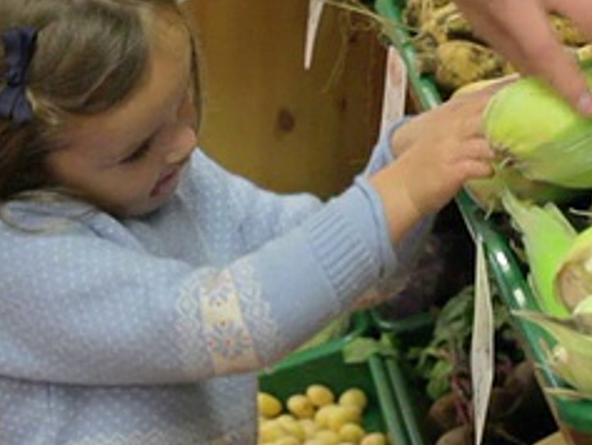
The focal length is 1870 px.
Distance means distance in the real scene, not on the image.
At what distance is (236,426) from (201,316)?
31 cm

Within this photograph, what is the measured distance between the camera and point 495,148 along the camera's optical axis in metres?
1.63

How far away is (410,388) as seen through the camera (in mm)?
3018

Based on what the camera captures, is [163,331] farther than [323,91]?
No

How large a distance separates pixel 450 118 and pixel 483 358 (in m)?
0.25

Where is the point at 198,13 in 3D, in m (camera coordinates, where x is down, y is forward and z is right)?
(-0.36, 3.18, -0.17)

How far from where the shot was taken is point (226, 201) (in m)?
2.21

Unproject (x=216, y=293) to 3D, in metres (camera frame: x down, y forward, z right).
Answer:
(0.07, 1.88, -0.08)

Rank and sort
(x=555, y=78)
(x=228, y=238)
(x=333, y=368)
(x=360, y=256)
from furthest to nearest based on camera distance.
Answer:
(x=333, y=368) → (x=228, y=238) → (x=360, y=256) → (x=555, y=78)

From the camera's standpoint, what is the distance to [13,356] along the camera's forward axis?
199cm

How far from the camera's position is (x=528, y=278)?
1600 millimetres

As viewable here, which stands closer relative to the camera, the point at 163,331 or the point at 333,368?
the point at 163,331

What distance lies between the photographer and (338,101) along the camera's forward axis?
335cm

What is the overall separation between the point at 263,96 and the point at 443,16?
131 cm

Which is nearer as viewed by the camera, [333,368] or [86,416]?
[86,416]

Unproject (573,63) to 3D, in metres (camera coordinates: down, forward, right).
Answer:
(-0.13, 1.49, 0.22)

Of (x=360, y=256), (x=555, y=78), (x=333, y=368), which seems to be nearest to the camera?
(x=555, y=78)

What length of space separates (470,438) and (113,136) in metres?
0.94

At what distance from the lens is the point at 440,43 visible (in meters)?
1.97

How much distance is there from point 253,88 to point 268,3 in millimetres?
158

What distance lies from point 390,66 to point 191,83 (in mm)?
503

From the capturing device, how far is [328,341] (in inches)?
128

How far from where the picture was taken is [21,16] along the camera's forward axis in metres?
1.98
